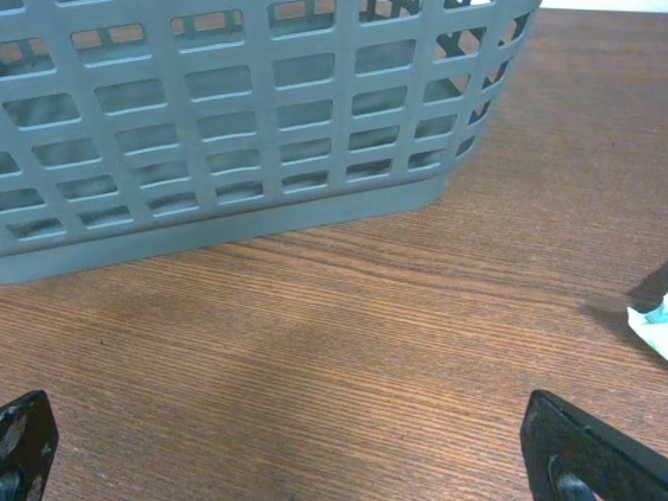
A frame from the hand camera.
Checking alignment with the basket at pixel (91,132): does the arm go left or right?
Left.
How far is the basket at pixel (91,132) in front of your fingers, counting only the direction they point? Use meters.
About 0.128 meters.
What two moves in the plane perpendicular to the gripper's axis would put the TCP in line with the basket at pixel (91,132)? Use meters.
0.089 meters left; 0.036 meters up.
